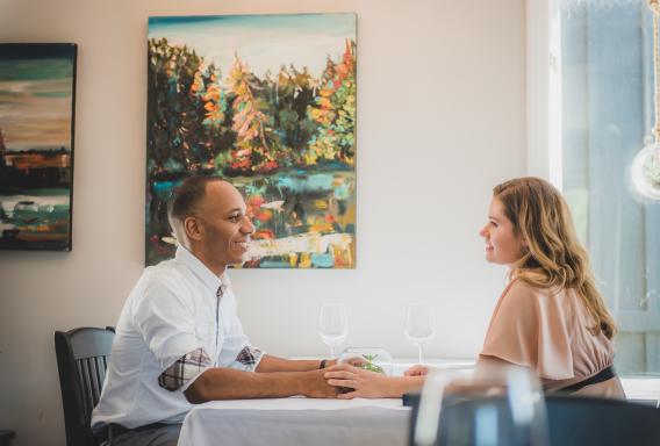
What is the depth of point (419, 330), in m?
2.318
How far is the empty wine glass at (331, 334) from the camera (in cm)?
228.3
